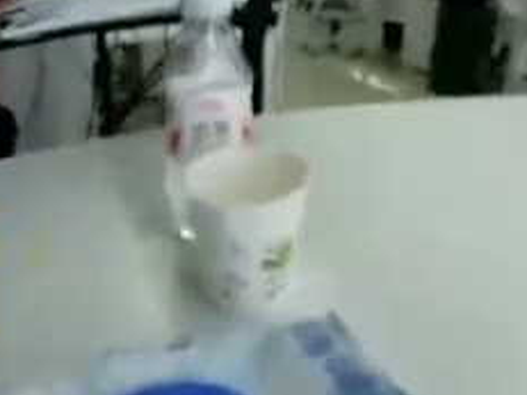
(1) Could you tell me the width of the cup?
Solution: 5.6 cm
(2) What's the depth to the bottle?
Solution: 28.0 cm
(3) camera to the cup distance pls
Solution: 29.1 cm
